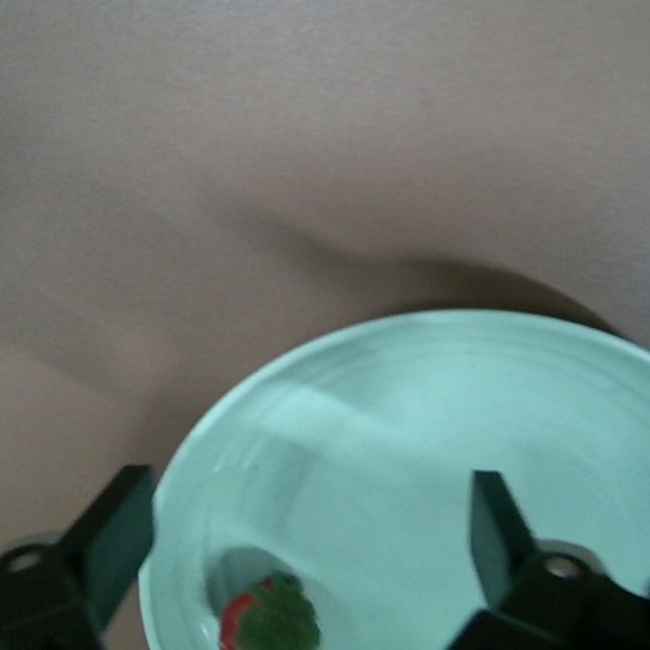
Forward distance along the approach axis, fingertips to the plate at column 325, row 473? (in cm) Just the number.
3.4
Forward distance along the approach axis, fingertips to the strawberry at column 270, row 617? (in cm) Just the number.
2.4
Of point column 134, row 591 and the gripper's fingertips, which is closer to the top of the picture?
the gripper's fingertips
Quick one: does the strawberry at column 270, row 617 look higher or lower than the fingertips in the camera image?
lower
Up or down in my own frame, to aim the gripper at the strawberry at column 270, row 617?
down
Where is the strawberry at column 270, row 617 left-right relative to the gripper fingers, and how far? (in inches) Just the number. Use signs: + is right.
-0.6
